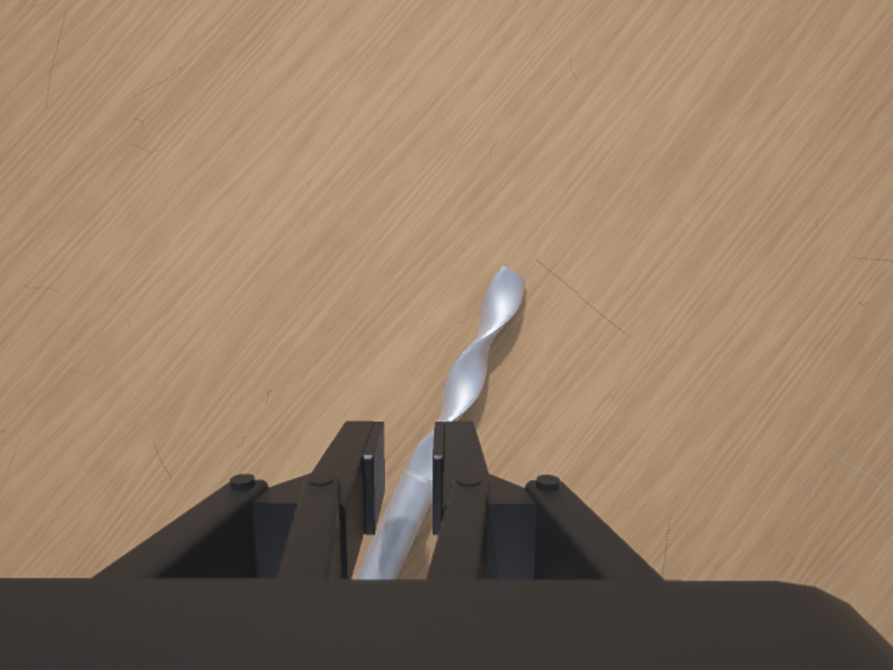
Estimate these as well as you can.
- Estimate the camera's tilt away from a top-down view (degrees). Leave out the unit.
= 7
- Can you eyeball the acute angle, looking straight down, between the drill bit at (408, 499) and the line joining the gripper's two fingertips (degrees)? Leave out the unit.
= 66
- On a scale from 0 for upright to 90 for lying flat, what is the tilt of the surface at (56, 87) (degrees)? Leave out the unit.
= 90
